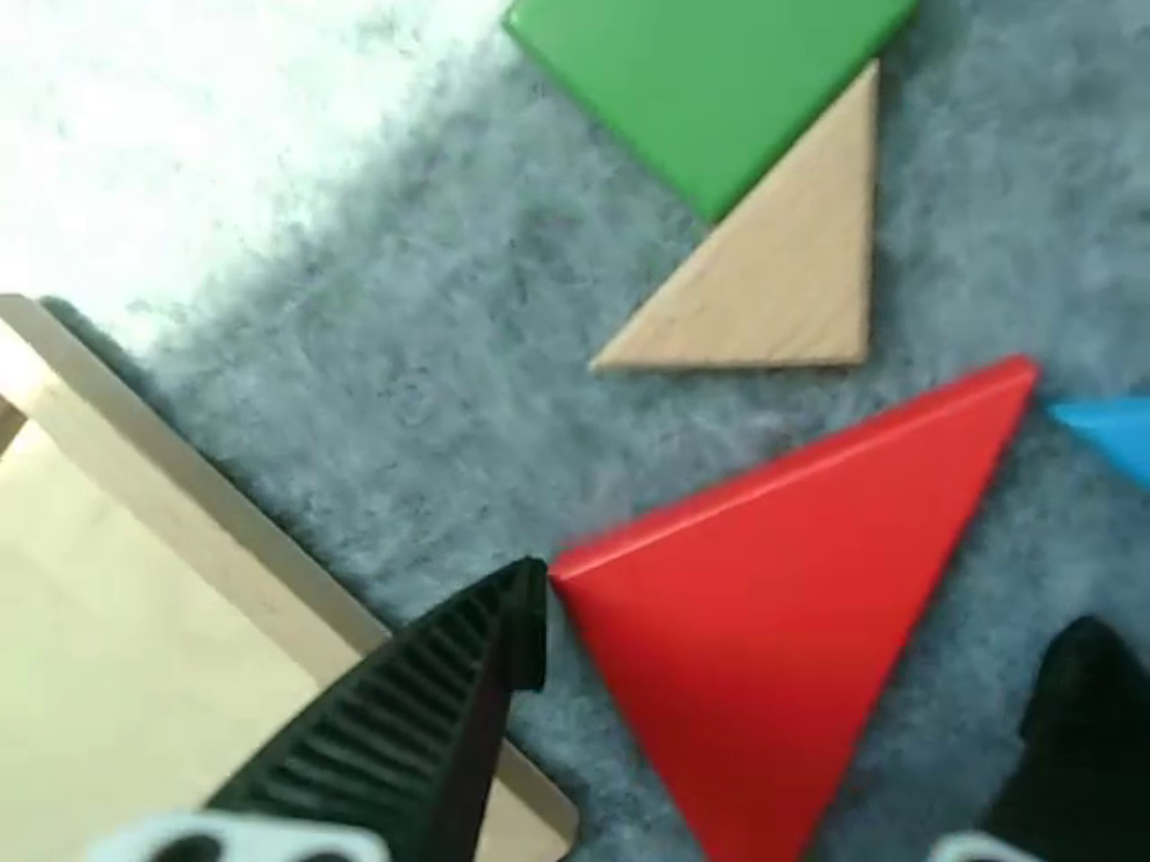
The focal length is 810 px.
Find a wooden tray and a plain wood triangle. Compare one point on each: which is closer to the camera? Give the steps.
Wooden tray: pixel (200, 512), depth: about 12.1 cm
Plain wood triangle: pixel (773, 290), depth: about 9.8 cm
Comparison: 9.8 < 12.1
Closer: plain wood triangle
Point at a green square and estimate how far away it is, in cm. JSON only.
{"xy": [710, 74], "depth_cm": 9.2}
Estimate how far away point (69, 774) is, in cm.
14.9
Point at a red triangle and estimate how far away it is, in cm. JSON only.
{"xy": [809, 541], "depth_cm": 10.3}
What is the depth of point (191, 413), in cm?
12.6
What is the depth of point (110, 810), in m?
0.15
